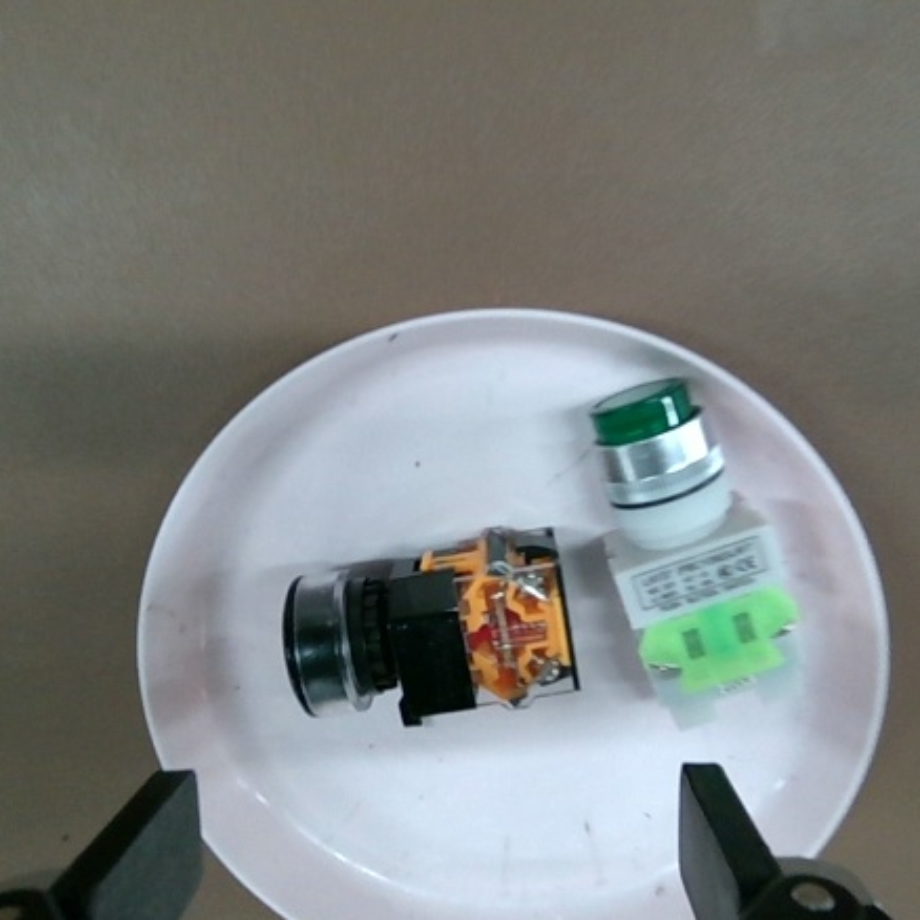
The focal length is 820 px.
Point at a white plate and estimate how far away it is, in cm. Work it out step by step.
Pixel: (343, 425)
Opposite edges: (137, 641), (889, 641)
Apparent size = 889 - 137 = 752 px
True size: about 18.4 cm
Distance = focal length * true size / apparent size = 820 * 18.4 / 752 = 20.1 cm
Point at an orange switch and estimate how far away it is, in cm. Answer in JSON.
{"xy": [448, 637], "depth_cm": 18.7}
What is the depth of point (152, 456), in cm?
21.0
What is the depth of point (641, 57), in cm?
18.2
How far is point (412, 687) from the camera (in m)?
0.190
